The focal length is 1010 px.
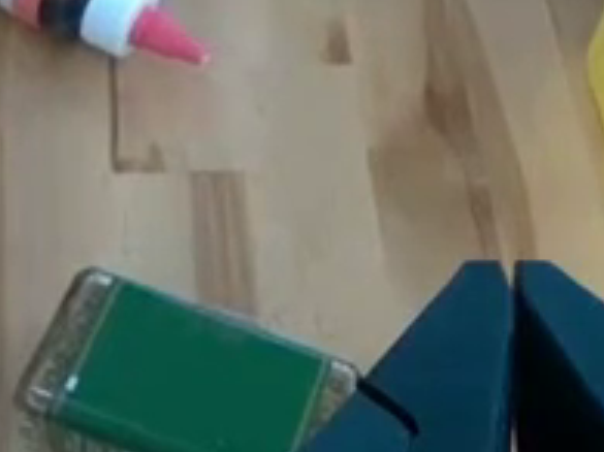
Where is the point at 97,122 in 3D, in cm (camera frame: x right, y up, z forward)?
(-6.7, 3.5, 34.6)

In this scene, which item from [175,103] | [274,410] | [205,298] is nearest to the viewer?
[274,410]

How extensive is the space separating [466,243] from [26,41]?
166mm

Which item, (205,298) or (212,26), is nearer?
(205,298)

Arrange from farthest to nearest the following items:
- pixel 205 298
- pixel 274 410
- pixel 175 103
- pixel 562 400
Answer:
pixel 175 103 → pixel 205 298 → pixel 274 410 → pixel 562 400

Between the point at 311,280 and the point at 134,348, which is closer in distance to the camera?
the point at 134,348

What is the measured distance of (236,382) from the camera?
271mm

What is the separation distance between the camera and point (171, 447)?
0.861ft

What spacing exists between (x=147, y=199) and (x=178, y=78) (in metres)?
0.048

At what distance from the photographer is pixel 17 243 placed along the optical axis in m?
0.324

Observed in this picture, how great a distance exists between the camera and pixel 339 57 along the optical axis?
0.374m

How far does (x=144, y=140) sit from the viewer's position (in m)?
0.346

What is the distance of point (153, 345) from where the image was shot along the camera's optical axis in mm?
272

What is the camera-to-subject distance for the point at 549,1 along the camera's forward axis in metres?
0.405

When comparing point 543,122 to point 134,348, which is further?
point 543,122

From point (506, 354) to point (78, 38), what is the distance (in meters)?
0.290

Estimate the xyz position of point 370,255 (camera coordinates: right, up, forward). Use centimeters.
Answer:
(2.4, -1.0, 34.2)

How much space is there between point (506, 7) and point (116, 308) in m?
0.211

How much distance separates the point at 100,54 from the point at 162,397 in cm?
14.2

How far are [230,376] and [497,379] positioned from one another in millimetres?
200

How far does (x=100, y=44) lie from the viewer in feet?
1.117

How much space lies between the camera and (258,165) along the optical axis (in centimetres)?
34.9

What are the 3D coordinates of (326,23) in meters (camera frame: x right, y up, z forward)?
(0.010, 0.077, 0.379)
